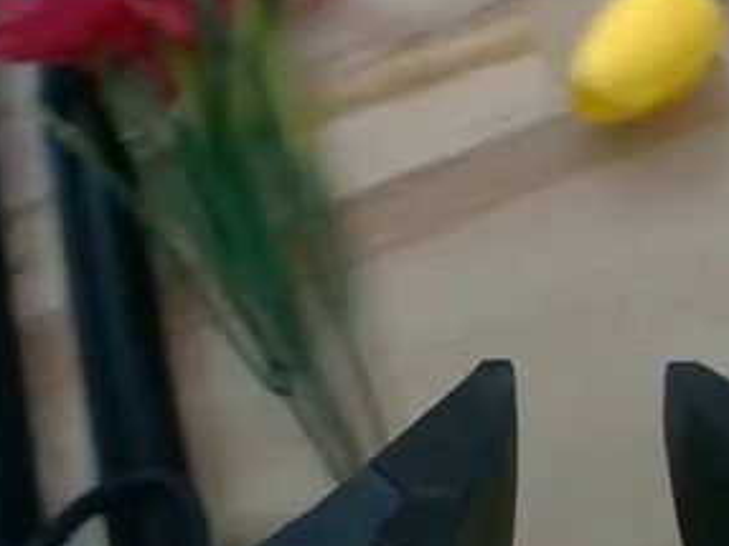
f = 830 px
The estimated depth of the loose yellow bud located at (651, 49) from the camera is 214 mm.
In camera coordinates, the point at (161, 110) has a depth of 295 mm.
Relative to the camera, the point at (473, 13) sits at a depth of 266 mm.
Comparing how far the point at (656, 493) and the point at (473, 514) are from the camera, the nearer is the point at (473, 514).
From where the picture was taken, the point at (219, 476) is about 264 mm away.
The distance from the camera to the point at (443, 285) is 251 mm.
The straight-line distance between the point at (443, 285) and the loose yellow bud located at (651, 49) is 92 mm.
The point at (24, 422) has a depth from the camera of 277 mm.
